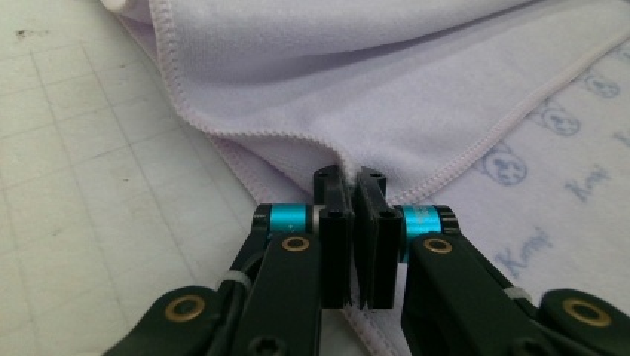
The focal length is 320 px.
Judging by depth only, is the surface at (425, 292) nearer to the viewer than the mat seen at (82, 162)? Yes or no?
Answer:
Yes.
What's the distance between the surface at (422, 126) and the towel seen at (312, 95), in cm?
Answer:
Roughly 5.0 centimetres.
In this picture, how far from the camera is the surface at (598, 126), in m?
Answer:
Roughly 0.170 metres.
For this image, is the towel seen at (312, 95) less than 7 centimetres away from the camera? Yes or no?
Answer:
No.
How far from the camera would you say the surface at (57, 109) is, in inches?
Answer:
Roughly 5.0 inches.
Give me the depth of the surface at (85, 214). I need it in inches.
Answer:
Roughly 4.1 inches.
